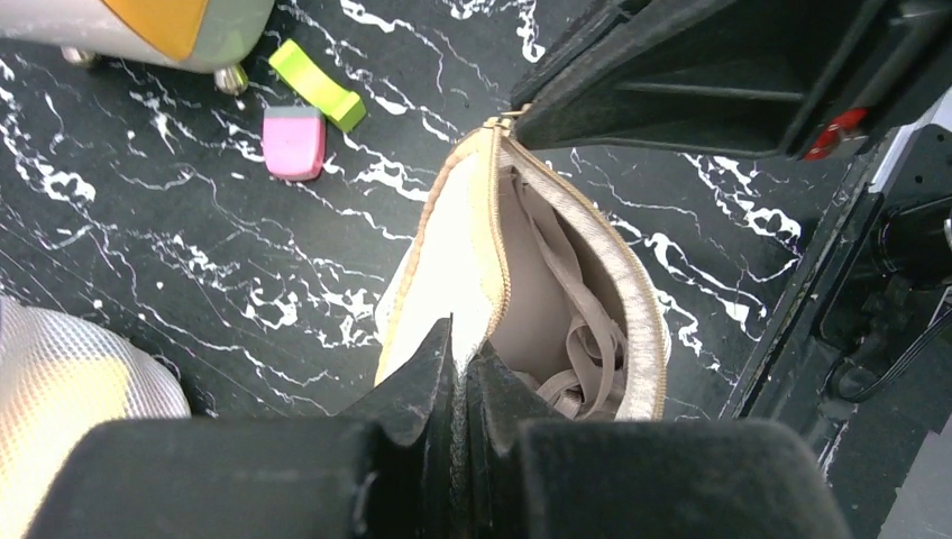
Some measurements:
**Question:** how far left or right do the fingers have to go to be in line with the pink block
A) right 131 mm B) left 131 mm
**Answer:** B) left 131 mm

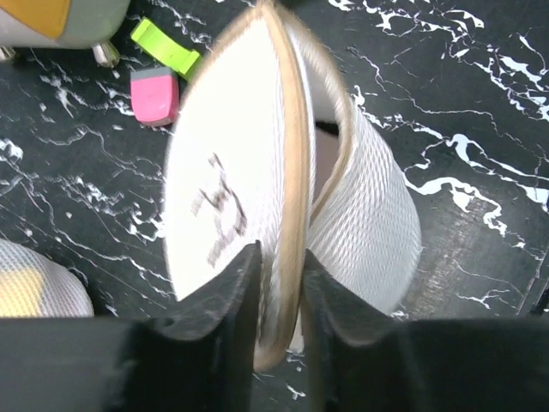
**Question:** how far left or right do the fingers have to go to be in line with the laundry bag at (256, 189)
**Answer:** left 9 mm

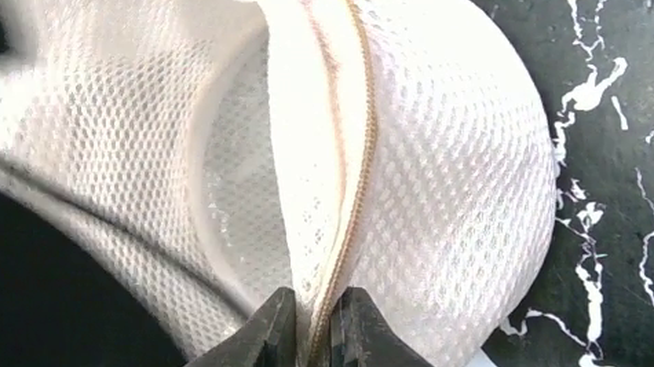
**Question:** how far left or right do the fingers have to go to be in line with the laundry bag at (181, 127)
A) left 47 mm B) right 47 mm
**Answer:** A) left 47 mm

